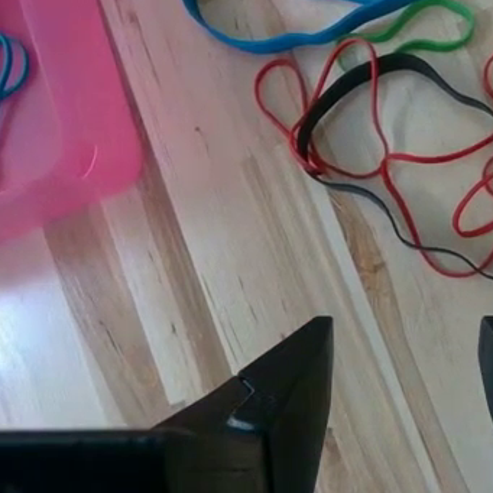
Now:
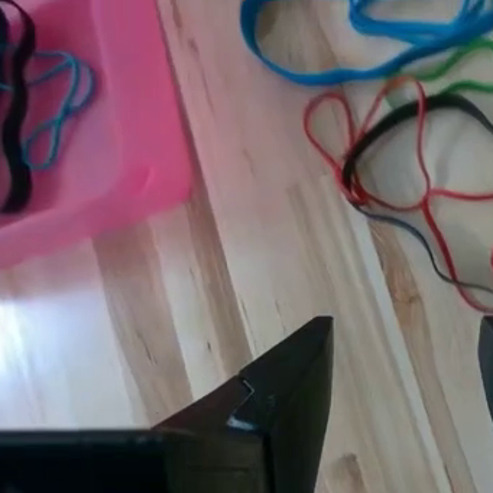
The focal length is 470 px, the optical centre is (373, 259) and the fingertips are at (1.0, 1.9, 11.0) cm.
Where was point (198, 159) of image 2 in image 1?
[147, 137]
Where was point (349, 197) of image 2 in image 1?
[306, 167]
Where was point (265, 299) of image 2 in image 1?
[228, 278]
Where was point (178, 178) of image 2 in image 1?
[128, 158]
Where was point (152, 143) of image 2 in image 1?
[95, 122]
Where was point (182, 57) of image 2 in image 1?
[122, 28]
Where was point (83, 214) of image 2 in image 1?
[26, 199]
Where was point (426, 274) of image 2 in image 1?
[389, 240]
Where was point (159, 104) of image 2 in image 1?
[101, 81]
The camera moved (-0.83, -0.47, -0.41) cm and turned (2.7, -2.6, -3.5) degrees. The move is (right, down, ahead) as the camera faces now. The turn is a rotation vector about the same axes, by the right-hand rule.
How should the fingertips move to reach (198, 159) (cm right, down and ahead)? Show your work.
Match in image 1: (147, 137)
Lens distortion: small, but the parallax is too slight for a reliable depth
Depth by eye ~ 28.3 cm
Right of the camera = (x - centre x) * depth / focal length = (198 - 373) * 28.3 / 470 = -10.5 cm
Down from the camera = (y - centre y) * depth / focal length = (159 - 259) * 28.3 / 470 = -6.0 cm
Offset = (right, down, depth) - fingertips = (-10.5, -6.0, 28.3) - (1.0, 1.9, 11.0) = (-11.5, -7.9, 17.3) cm
Between the fingers? no
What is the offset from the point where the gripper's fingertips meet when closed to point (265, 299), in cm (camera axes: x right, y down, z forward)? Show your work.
Match in image 1: (228, 278)
Lens distortion: small
Without the rotation = (228, 278) rotated by (-2.7, 2.6, 3.5) degrees = (249, 292)
Shift in x = 249 - 265 = -16 px
Pixels from centre = 249 - 373 = -124 px
Depth = (focal length * move right - pixels from centre * move ahead) / shift = (470 * (-0.83) - (-124) * (-0.41)) / (-16) = (-390.1 - 50.84) / (-16) = -440.94 / (-16) = 27.6 cm
Right of the camera = (x - centre x) * depth / focal length = (265 - 373) * 27.6 / 470 = -6.3 cm
Down from the camera = (y - centre y) * depth / focal length = (299 - 259) * 27.6 / 470 = 2.3 cm
Offset = (right, down, depth) - fingertips = (-6.3, 2.3, 27.6) - (1.0, 1.9, 11.0) = (-7.3, 0.4, 16.6) cm
Between the fingers? no
